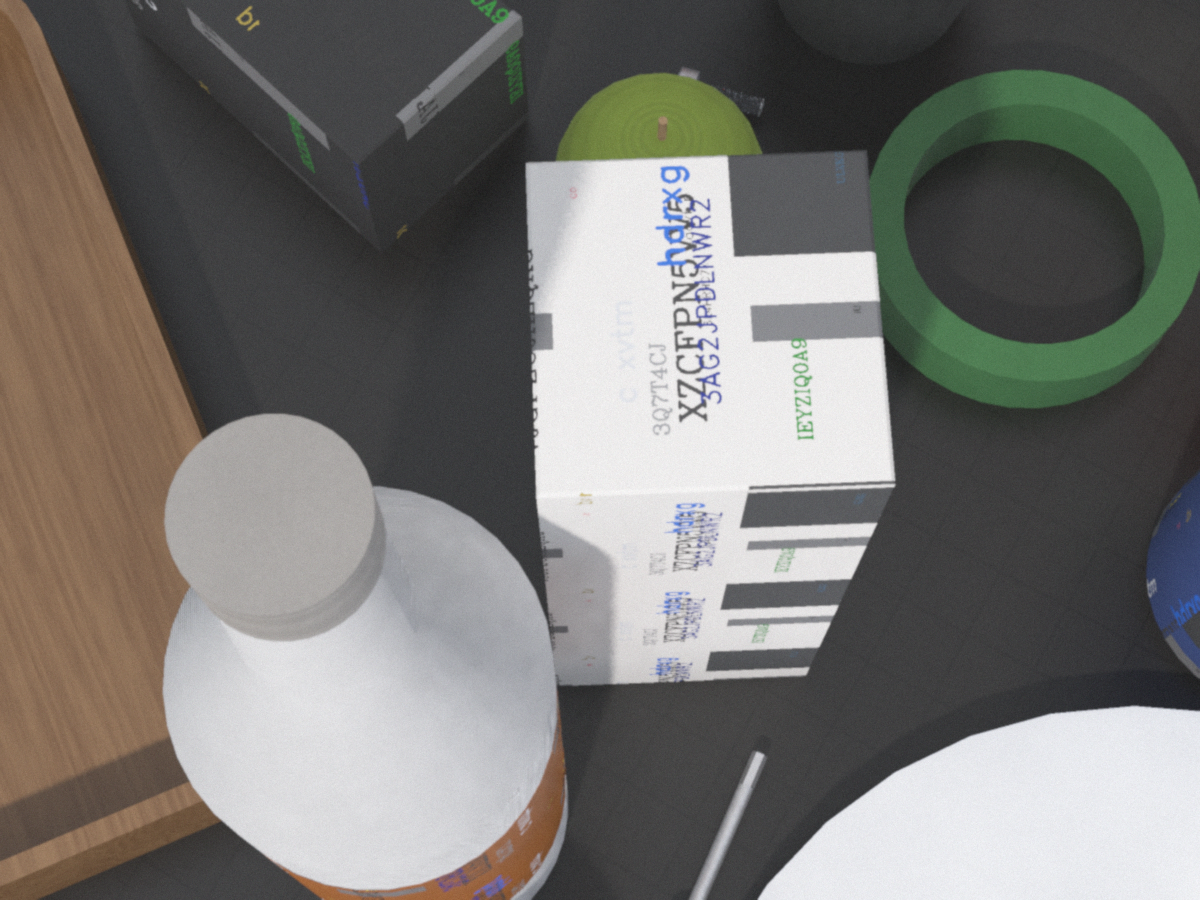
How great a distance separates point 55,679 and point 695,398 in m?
0.258

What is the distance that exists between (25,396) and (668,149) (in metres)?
0.203

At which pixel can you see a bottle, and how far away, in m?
[359,675], 0.345 m

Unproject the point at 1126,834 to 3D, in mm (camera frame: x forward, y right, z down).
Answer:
(575, 143, 105)

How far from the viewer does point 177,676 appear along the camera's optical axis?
399 mm

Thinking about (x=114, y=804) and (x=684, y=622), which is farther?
(x=114, y=804)

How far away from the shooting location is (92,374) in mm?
623

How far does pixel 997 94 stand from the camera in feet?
2.058

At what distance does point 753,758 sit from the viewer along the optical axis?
1.916 ft

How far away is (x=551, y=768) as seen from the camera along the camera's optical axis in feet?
1.497

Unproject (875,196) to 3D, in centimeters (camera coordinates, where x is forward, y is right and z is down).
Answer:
(61.7, 8.1, -7.4)

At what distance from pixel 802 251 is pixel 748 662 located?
6.98 inches

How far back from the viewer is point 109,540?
0.608 meters

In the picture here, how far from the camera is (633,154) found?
58.7 centimetres

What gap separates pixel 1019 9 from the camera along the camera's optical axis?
26.09 inches

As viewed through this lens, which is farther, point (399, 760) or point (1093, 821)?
point (1093, 821)

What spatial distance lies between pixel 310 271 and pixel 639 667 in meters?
0.161

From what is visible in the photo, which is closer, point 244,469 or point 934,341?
point 244,469
